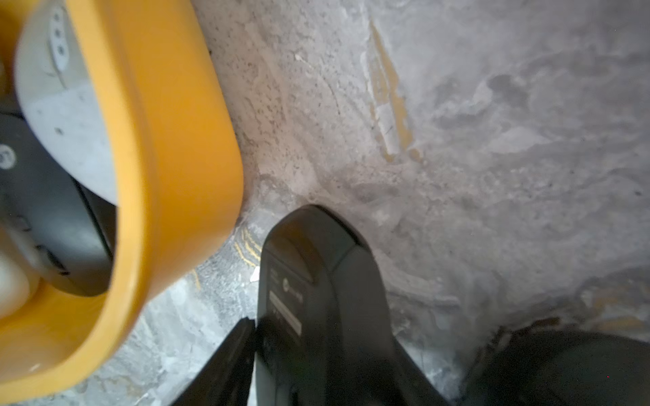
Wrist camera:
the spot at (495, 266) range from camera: 90 millimeters
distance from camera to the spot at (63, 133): 76 millimeters
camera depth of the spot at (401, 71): 90 millimeters
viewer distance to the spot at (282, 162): 104 millimeters
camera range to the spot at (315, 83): 97 millimeters
